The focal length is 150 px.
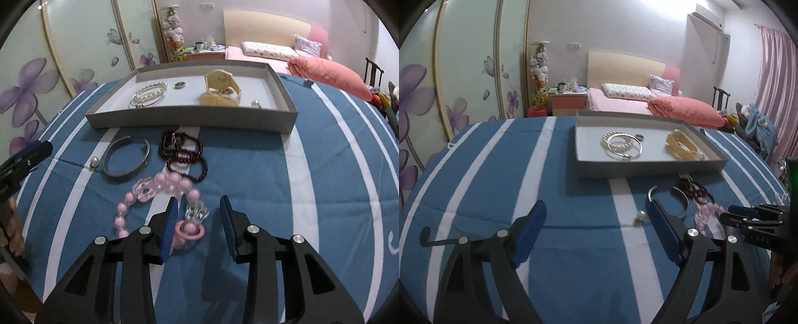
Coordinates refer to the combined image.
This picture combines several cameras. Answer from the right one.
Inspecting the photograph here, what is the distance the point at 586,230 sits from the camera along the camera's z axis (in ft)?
0.532

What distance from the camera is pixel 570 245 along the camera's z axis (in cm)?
14.5

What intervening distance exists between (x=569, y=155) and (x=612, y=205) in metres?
0.124

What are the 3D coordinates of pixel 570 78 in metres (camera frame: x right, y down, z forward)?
(-0.393, -1.195, 1.929)

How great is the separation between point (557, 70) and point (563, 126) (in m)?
1.959

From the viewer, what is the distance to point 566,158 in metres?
0.265

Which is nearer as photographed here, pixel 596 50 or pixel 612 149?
pixel 612 149

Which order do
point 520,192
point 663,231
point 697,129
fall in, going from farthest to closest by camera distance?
1. point 697,129
2. point 520,192
3. point 663,231

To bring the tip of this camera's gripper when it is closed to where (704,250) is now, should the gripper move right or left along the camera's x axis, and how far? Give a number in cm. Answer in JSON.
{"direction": "right", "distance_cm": 5.1}

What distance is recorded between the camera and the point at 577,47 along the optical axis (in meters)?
1.658

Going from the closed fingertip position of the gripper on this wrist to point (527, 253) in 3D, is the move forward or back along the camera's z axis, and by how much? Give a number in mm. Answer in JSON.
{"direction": "back", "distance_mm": 64}

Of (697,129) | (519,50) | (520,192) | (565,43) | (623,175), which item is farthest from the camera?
(565,43)

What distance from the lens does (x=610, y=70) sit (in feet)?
6.142

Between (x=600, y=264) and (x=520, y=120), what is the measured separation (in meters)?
0.402

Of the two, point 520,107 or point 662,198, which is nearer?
point 662,198

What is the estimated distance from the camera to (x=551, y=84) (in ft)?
6.376

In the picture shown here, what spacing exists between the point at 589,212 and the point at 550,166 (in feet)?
0.356

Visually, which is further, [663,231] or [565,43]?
[565,43]

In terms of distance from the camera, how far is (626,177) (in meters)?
0.234

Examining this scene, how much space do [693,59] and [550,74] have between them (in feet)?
7.970

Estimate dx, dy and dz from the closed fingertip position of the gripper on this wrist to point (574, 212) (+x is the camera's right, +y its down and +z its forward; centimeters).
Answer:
(-2.9, 2.7, 4.9)

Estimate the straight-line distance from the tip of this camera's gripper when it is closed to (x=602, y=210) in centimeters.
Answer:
6.1

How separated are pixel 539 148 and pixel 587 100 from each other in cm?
167.8

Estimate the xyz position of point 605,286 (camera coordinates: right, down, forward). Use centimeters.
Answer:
(0.7, 11.9, 11.1)

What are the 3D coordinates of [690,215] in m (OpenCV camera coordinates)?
(0.133, 0.077, 0.181)

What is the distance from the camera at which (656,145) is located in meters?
0.326

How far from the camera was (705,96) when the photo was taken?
2277 millimetres
